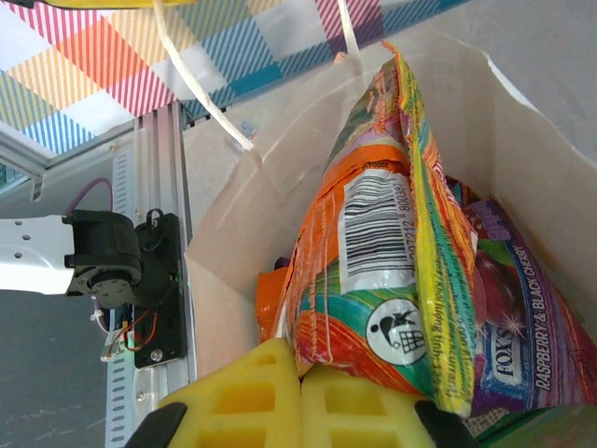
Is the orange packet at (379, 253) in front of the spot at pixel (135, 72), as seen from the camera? Yes
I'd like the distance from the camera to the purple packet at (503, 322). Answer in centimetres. 16.9 cm
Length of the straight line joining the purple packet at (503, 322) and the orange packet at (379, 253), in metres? 0.128 m
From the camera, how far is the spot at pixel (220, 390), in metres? 0.069 m
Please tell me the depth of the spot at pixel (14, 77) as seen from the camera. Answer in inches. 20.4 in
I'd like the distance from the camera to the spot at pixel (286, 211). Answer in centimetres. 22.8 cm
